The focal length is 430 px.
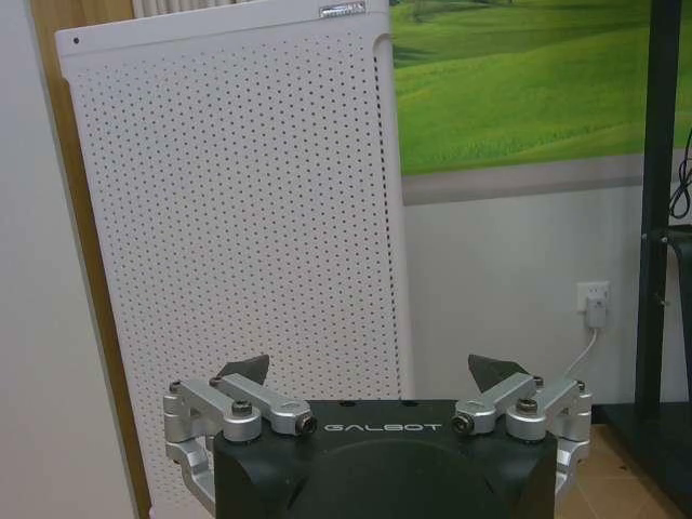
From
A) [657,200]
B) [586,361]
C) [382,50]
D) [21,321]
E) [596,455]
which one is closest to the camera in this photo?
[382,50]

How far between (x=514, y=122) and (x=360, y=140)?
639 millimetres

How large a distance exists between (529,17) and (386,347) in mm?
922

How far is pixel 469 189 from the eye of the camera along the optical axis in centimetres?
116.8

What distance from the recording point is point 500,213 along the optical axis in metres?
1.17

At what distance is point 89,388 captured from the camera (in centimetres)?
85.3

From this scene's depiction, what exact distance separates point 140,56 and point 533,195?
974 mm

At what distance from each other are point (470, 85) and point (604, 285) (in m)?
0.66

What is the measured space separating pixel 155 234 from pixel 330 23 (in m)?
0.45

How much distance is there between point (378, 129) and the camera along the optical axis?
0.67m

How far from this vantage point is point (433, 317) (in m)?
1.26

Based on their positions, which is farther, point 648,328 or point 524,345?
point 524,345

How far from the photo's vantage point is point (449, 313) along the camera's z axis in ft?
4.11

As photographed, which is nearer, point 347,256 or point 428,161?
point 347,256

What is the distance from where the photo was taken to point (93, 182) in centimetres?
73.3

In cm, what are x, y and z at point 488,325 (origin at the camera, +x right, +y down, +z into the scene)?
(41.0, 16.8, 124.7)

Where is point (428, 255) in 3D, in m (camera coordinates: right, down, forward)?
(0.231, -0.037, 1.222)

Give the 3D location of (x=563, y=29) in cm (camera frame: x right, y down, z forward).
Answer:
(54.2, -60.2, 105.7)

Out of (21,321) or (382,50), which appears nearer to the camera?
(382,50)

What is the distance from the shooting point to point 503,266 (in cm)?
120.4

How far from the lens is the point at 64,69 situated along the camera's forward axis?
697 mm

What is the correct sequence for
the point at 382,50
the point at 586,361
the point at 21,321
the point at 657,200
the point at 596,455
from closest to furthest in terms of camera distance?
the point at 382,50 → the point at 21,321 → the point at 657,200 → the point at 596,455 → the point at 586,361

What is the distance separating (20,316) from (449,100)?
1.11 meters
